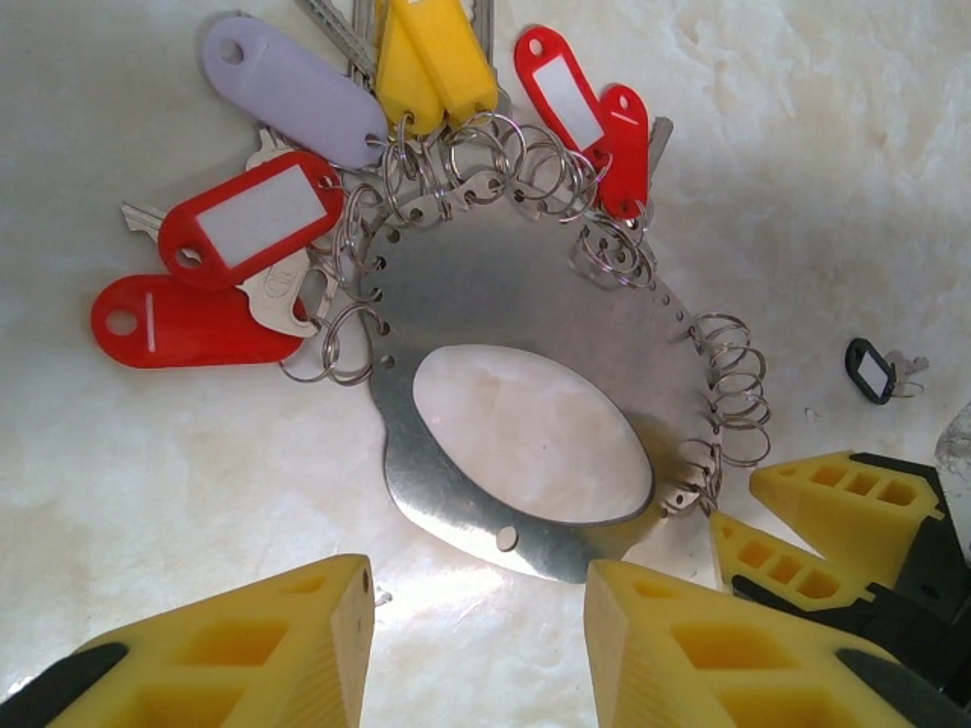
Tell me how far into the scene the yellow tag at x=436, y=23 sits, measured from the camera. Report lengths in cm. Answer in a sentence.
The picture puts the yellow tag at x=436, y=23 at a depth of 16.8 cm.
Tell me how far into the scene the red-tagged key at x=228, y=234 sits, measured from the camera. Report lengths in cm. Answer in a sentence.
The picture puts the red-tagged key at x=228, y=234 at a depth of 14.1 cm.
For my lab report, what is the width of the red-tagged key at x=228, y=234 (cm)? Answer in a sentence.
A gripper closing on the red-tagged key at x=228, y=234 needs an opening of about 2.2 cm.
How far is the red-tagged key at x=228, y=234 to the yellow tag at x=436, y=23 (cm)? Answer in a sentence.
The direct distance between the red-tagged key at x=228, y=234 and the yellow tag at x=436, y=23 works out to 8.6 cm.
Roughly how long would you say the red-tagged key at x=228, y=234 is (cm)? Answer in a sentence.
The span of the red-tagged key at x=228, y=234 along its longest direction is 4.9 cm.
